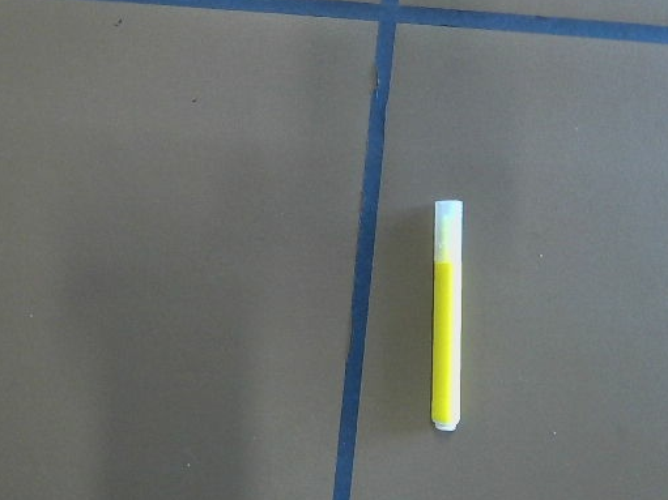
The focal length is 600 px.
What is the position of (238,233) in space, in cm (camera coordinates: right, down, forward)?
(-5.7, -1.0, 35.9)

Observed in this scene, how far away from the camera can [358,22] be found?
36.2 centimetres

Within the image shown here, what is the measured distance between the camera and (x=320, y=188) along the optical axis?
36.0cm

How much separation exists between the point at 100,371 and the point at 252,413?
0.315ft

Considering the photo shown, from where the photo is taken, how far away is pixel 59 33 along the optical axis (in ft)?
1.18

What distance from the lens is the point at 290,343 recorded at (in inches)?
14.10

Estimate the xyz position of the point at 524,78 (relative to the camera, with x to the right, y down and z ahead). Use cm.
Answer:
(11.1, -10.0, 36.2)

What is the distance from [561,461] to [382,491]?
107 mm

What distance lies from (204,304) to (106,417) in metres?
0.09

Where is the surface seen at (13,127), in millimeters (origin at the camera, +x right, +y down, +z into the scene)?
(-193, -74, 359)

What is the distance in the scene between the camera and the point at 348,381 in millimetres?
358

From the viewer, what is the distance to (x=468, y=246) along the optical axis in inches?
14.19

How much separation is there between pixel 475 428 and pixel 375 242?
12.6 cm

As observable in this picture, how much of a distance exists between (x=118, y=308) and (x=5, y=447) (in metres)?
0.11

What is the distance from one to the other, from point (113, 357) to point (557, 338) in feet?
0.87

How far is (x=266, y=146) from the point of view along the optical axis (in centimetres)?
36.0

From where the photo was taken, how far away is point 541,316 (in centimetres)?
36.0

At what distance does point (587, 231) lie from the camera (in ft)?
1.19
